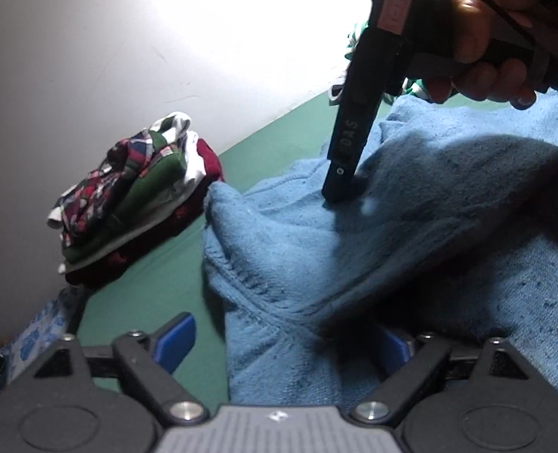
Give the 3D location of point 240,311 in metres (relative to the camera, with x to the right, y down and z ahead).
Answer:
(-0.022, 0.049, 0.178)

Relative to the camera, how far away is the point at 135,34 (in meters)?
0.442

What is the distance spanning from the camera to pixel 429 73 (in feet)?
0.464

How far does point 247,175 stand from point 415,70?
30.4cm

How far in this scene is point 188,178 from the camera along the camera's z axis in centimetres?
36.6

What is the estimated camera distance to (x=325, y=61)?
21.62 inches

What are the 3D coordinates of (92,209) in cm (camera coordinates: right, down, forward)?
(-24.6, -2.5, 36.6)

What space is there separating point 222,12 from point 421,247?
0.537m

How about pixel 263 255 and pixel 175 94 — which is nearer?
pixel 263 255

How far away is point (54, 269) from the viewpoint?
587 mm

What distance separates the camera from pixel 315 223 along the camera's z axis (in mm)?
228

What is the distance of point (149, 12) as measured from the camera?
42.9 cm

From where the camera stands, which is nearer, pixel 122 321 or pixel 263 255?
pixel 263 255

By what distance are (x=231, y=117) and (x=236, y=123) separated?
14mm

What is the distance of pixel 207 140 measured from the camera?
56.6cm

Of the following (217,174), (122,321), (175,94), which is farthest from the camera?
(175,94)

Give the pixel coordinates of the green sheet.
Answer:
(153, 282)

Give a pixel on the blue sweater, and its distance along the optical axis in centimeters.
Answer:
[420, 248], 13.9 centimeters

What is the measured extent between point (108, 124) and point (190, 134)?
0.204 meters
